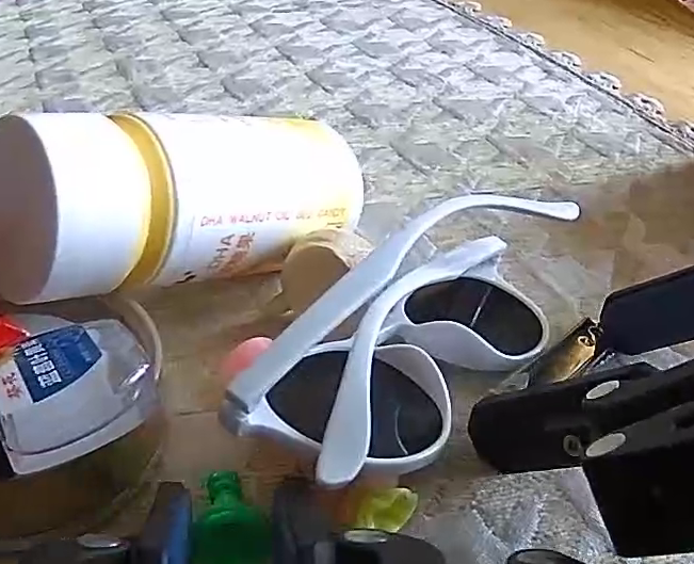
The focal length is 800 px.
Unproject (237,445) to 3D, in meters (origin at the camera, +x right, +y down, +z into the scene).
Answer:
(-0.025, 0.038, 0.184)

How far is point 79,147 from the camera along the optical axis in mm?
164

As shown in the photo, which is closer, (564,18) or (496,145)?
(496,145)

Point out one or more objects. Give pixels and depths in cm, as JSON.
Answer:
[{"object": "little green peg", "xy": [223, 530], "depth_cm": 14.4}]

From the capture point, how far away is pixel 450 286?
0.227m

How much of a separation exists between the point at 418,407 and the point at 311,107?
21.2 cm

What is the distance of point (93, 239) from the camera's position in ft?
0.536

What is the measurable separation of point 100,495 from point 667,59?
0.441 meters

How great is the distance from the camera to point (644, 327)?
0.206m

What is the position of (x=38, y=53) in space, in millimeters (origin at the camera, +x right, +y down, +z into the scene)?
(-168, -129, 410)

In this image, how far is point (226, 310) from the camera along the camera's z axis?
8.89 inches

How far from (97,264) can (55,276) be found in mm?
10

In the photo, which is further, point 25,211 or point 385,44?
point 385,44

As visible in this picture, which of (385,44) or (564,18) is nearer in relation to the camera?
(385,44)

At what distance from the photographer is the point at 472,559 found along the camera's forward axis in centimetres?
16.0

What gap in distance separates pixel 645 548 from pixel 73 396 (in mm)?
105

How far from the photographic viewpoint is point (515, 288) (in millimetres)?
237

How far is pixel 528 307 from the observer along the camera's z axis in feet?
0.758
